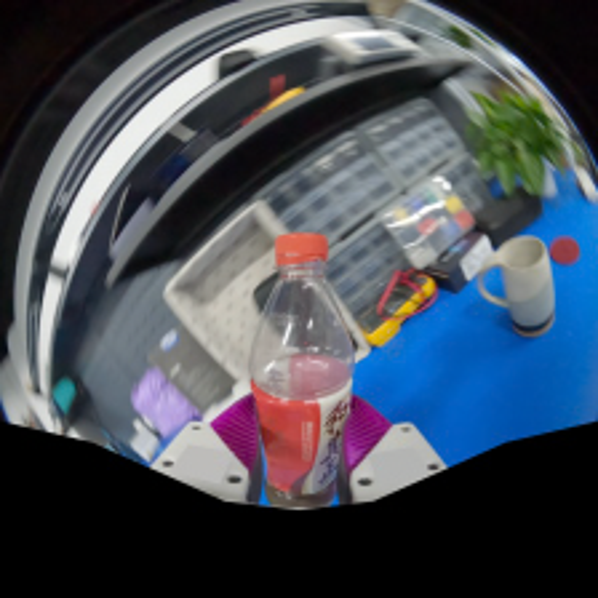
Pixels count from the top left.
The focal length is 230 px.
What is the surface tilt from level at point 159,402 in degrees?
89

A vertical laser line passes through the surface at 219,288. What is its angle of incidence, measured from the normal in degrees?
89

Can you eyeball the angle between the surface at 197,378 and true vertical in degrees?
1

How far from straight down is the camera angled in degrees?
79

